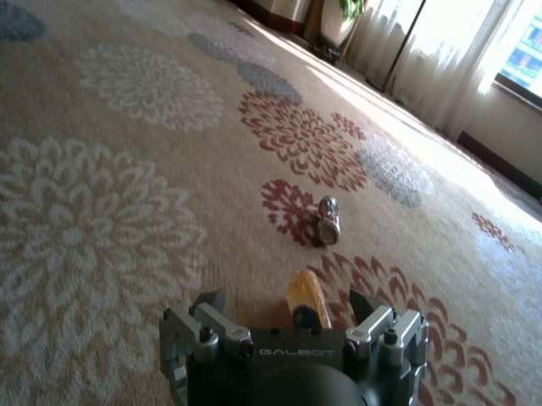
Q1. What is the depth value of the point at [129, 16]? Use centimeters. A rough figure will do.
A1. 120 centimeters

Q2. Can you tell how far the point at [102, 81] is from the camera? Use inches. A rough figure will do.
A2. 30 inches

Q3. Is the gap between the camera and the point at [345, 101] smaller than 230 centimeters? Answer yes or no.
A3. yes

